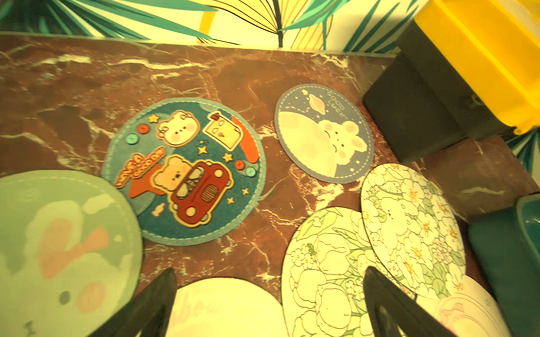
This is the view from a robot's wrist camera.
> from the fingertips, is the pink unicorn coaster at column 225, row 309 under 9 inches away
Yes.
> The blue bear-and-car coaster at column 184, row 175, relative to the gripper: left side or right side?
Left.
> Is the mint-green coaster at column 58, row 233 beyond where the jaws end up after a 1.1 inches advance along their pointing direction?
Yes.
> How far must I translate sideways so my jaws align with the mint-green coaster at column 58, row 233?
Left 7.6 inches.
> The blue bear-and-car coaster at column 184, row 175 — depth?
Roughly 8.8 inches.
